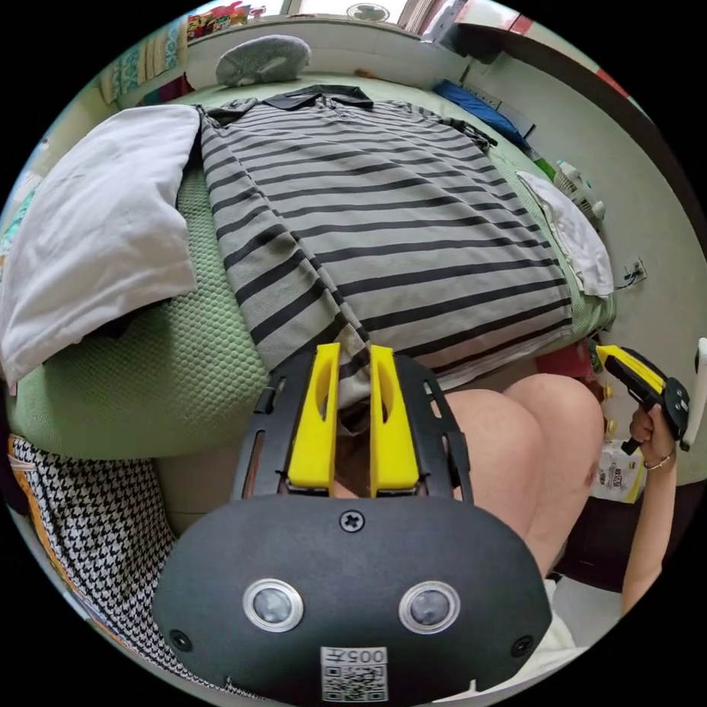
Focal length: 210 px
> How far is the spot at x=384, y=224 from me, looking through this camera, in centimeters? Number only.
20.6
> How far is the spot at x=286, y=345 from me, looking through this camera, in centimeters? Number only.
16.0
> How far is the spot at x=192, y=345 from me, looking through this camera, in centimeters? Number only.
15.1
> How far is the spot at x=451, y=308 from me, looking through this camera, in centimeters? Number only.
19.0
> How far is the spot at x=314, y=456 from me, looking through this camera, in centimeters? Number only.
6.8
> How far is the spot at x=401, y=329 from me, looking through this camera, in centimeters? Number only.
17.9
